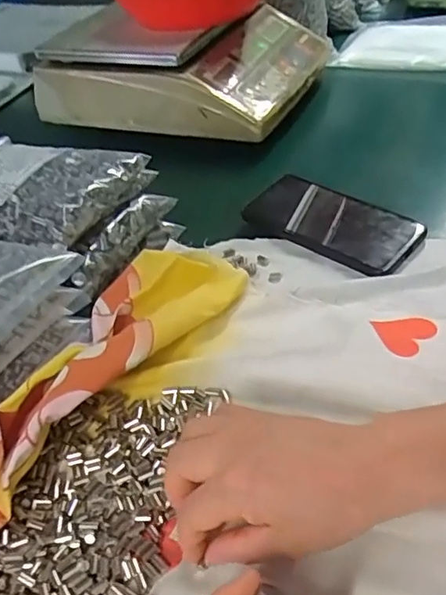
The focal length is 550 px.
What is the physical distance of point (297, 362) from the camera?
0.391m

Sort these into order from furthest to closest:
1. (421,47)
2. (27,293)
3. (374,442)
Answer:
(421,47), (27,293), (374,442)

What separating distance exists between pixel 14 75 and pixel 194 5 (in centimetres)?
41.0

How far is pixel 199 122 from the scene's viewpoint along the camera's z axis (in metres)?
0.659

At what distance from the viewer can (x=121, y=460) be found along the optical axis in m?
0.358

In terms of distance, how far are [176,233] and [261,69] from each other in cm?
28.0

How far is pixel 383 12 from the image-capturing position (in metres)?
1.030

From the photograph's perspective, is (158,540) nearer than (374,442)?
No

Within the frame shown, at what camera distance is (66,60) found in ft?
2.250

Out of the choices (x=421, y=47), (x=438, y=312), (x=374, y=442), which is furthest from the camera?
(x=421, y=47)

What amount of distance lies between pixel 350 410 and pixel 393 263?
0.156 meters

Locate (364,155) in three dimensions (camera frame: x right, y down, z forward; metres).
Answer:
(0.176, -0.175, 0.694)

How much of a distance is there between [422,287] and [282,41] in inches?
17.81

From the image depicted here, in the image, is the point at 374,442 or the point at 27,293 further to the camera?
the point at 27,293

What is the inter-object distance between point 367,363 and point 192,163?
17.30 inches

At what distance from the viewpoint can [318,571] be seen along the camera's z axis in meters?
0.288

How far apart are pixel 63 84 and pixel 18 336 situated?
440 millimetres

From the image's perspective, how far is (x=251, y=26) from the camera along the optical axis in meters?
0.745

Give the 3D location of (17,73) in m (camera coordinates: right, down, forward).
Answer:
(-0.332, -0.361, 0.943)

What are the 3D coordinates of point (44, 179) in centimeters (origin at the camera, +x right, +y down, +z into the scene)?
(-14.3, -9.4, 46.1)

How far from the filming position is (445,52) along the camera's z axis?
2.536 ft

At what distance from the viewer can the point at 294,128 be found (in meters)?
0.746

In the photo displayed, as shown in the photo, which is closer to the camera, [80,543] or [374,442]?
[374,442]
